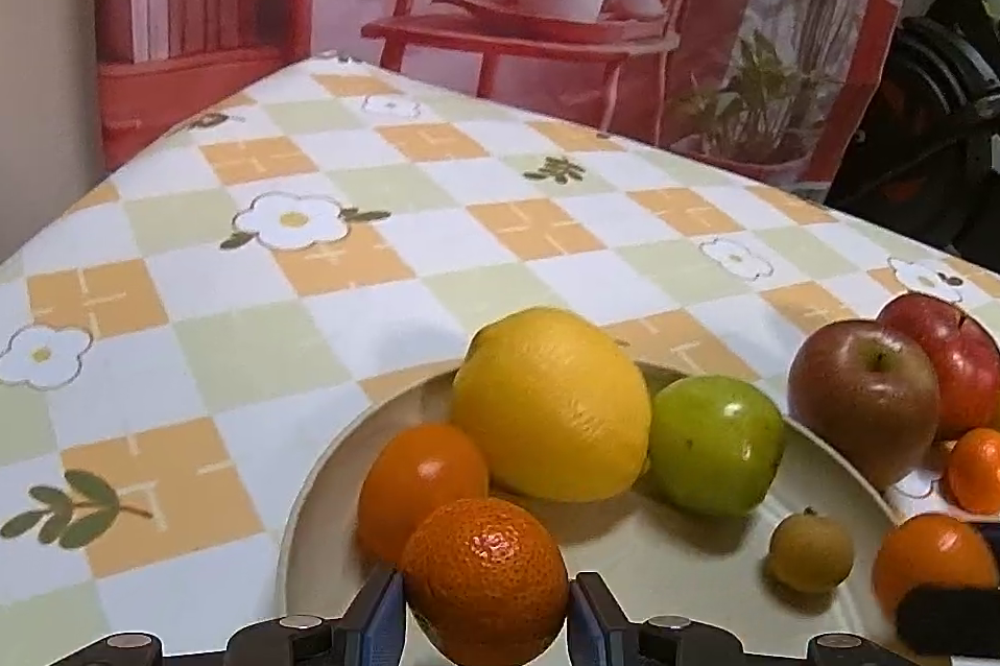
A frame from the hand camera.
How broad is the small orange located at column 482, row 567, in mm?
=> About 31 millimeters, judging by the image.
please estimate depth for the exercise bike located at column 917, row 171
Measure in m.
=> Looks like 1.261 meters.
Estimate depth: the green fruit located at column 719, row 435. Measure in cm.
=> 23.4 centimeters from the camera.
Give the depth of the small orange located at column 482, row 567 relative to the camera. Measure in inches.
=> Looks like 5.7 inches.
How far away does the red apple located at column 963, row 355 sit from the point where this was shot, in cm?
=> Depth: 28.4 centimeters.
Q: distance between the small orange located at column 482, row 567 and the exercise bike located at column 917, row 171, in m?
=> The distance is about 1.462 meters.
